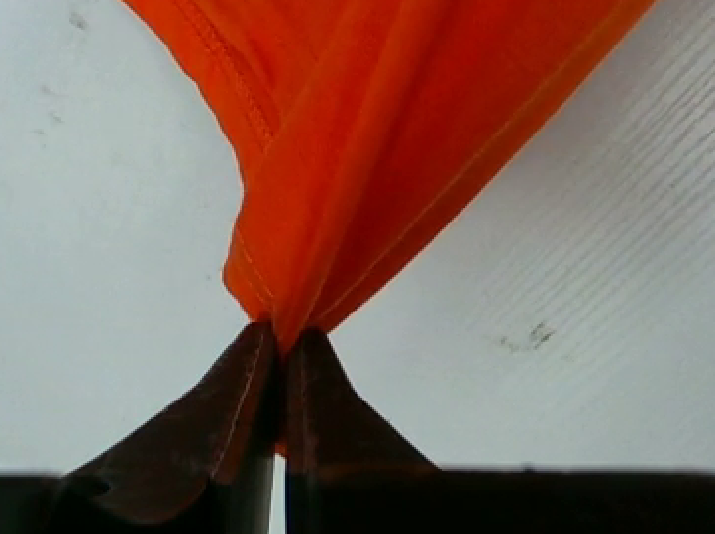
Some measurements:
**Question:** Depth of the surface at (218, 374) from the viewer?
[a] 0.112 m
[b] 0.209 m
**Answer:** a

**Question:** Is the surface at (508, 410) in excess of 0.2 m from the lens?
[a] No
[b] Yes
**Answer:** b

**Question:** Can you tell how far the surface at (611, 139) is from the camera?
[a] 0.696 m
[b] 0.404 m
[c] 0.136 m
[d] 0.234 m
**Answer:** d

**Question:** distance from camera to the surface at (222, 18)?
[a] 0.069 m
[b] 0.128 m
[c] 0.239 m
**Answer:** c

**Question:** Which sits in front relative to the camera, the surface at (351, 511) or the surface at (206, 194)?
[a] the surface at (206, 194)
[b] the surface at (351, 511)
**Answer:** b

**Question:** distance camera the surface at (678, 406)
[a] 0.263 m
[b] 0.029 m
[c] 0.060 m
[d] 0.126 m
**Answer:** a

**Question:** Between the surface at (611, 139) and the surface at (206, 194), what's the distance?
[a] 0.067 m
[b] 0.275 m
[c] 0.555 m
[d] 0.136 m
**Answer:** d

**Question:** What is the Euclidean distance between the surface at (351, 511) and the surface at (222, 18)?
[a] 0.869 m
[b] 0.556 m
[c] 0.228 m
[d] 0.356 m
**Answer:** c

